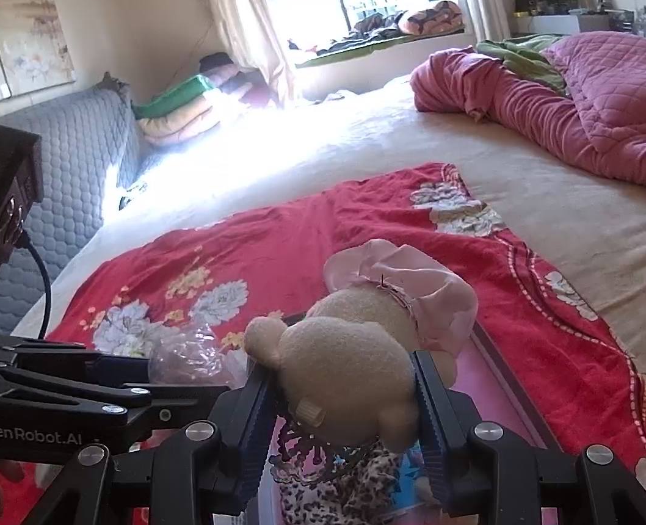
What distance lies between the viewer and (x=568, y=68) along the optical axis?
0.726 meters

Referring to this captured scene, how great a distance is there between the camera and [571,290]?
0.324 meters

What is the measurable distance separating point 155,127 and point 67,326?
150.2 centimetres

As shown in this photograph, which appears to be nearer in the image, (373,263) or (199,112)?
(373,263)

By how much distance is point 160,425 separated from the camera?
0.125 metres

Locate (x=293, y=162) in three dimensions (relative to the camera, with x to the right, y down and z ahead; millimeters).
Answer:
(-85, -279, 1031)

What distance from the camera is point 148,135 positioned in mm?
1803

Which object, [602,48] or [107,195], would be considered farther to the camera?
[107,195]

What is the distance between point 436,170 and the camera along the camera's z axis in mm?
676

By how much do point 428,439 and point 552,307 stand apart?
1.009 ft

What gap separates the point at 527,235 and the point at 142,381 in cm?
46.7

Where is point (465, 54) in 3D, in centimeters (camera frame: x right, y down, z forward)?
(41.4, -62.3, 94.0)

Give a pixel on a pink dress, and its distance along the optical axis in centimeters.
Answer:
(439, 298), 13.2 centimeters

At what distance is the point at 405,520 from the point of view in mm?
216

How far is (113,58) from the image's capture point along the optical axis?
1.938 m

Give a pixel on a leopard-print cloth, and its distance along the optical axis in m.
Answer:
[337,510], 0.224 m

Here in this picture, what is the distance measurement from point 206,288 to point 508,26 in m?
3.056

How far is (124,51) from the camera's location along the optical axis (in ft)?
6.861

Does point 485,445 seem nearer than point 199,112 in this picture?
Yes
